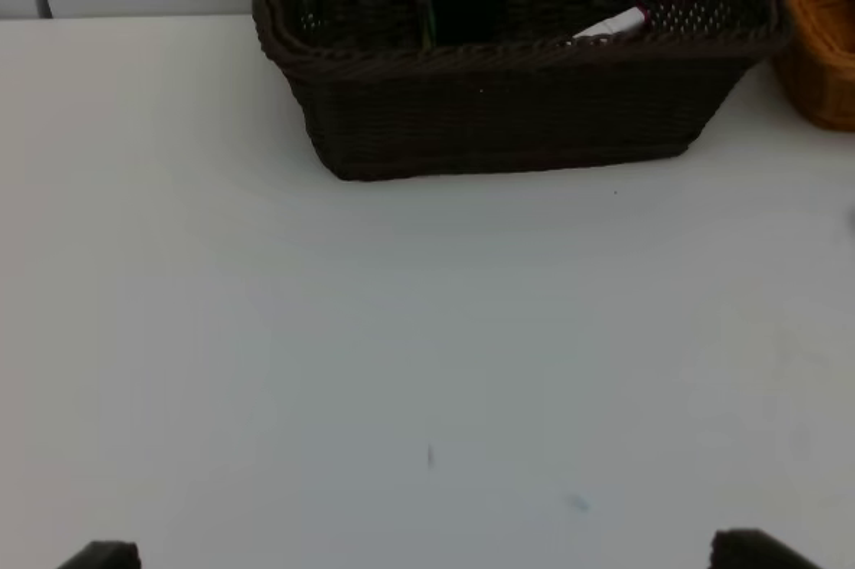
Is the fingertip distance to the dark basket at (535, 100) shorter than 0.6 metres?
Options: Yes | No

Yes

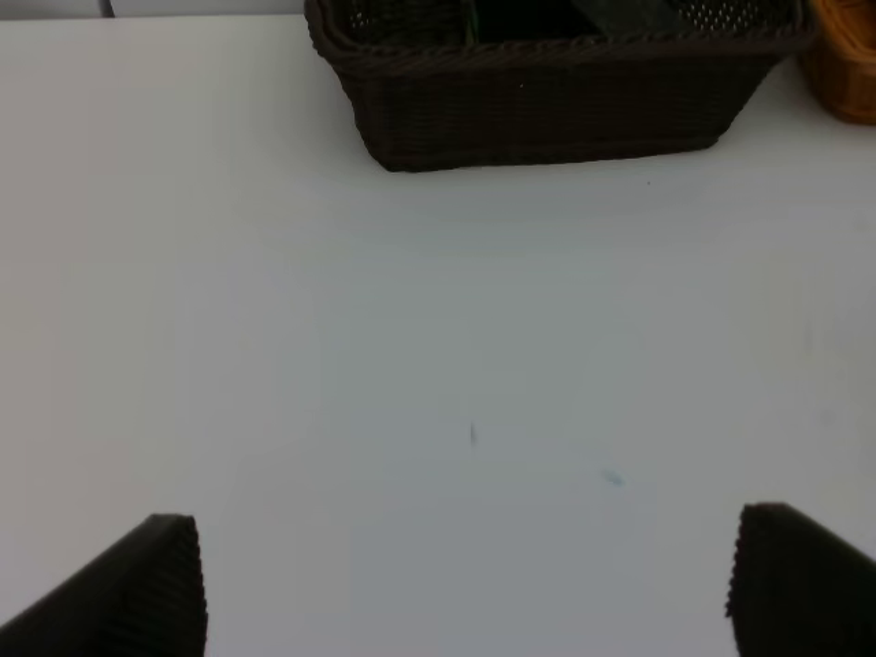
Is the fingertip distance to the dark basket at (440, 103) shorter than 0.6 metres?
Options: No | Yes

Yes

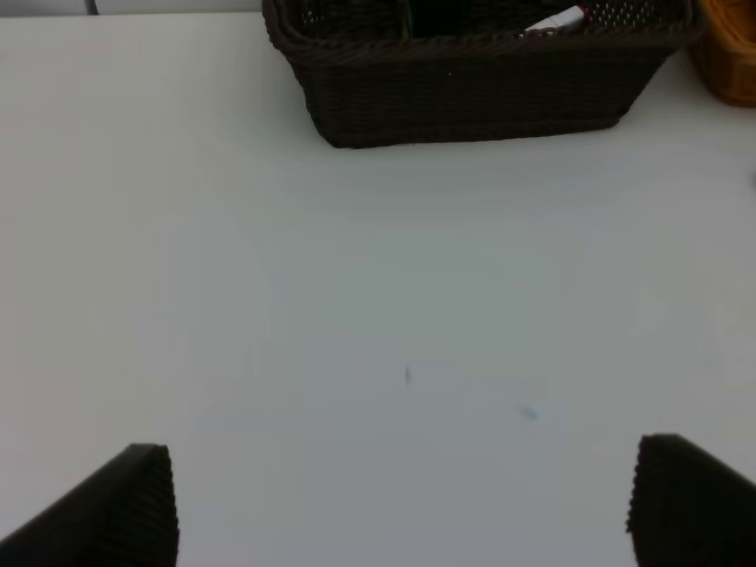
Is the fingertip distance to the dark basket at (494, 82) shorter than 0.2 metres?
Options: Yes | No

No

